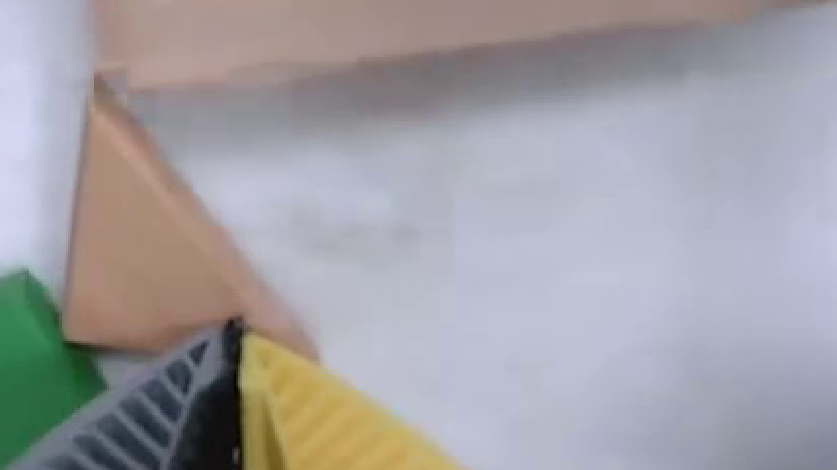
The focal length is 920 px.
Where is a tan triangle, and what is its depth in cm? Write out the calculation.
Pixel: (142, 243)
Opposite edges: (63, 329), (208, 214)
Apparent size = sqrt((208 - 63)^2 + (329 - 214)^2) = 185 px
Actual size: about 2.4 cm
Distance from the camera = focal length * actual size / apparent size = 920 * 2.4 / 185 = 11.9 cm
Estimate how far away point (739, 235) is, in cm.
12.1
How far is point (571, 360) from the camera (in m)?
0.126
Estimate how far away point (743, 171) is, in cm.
11.8
